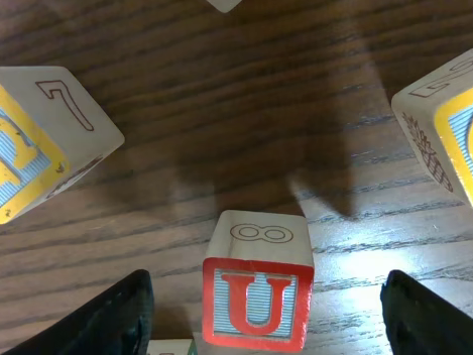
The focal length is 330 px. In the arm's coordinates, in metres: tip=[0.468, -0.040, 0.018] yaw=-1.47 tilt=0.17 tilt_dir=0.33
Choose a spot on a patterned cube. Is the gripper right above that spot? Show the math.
Patterned cube: pixel (258, 263)
Going straight down, the gripper lands at: (261, 289)
Error right in the image ≈ -0.001 m
Error up in the image ≈ 0.011 m
Image right, in the arm's axes = (cos(yaw), sin(yaw)) = (cos(-1.47), sin(-1.47)) = (0.101, -0.995)
Image up, in the arm's axes = (-sin(yaw), cos(yaw)) = (0.995, 0.101)
Move = error right · image right + error up · image up = -0.001 · (0.101, -0.995) + 0.011 · (0.995, 0.101) = (0.011, 0.002) m
Target = tip + move = (0.468, -0.040) + (0.011, 0.002) = (0.479, -0.038) m
Distance to move = √(0.011² + 0.002²) = 0.011 m
Lined up (within 0.02 m)? 0.011 < 0.02, so yes
